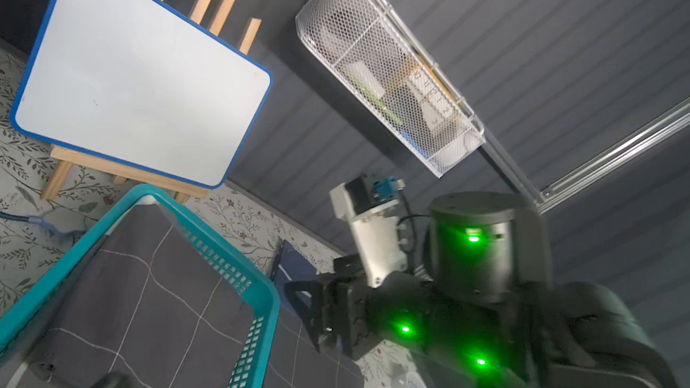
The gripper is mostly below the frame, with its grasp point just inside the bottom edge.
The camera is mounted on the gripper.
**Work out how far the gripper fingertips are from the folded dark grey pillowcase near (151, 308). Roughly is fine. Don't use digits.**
thirty-six centimetres

